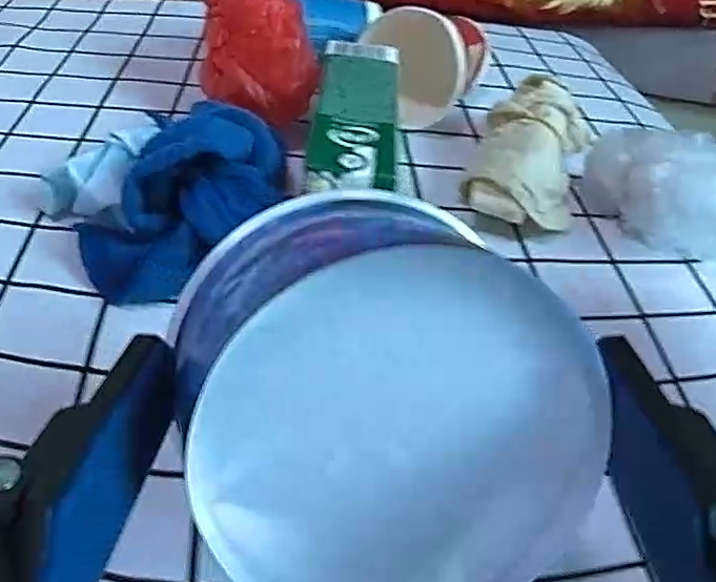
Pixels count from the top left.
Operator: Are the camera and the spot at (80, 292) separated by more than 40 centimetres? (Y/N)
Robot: N
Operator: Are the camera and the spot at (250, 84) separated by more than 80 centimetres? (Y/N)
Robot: N
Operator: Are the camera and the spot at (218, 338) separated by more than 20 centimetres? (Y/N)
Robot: N
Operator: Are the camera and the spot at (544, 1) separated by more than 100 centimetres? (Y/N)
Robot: N
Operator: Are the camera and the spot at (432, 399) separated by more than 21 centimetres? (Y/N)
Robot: N
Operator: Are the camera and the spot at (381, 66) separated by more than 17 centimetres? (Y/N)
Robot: Y
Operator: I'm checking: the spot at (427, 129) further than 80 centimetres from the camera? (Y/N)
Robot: N
